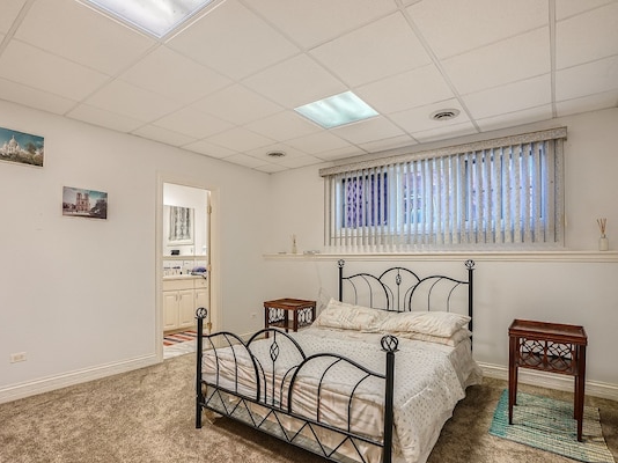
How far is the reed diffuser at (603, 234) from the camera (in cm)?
318.3
